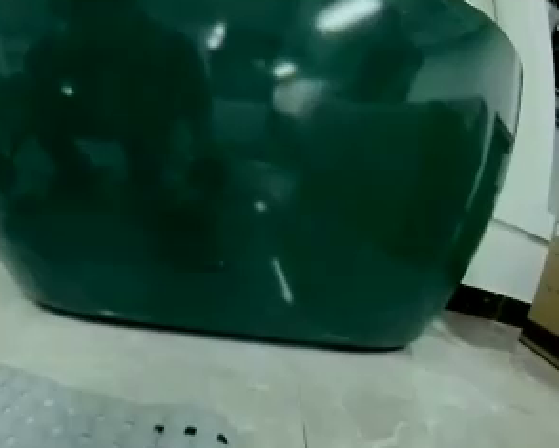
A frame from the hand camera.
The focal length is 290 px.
Operator: Along the viewing direction, how far away is point x=390, y=132 in cm?
Robot: 32.4 centimeters
Operator: Find the distance between point x=346, y=73 and the camera. Use cm.
Robot: 30.0 centimeters
Operator: Range to point x=256, y=115 in cm?
Robot: 29.6 centimeters
Operator: Measure point x=266, y=408 to point x=434, y=330, straight line. Use cm.
Robot: 55.7 centimeters
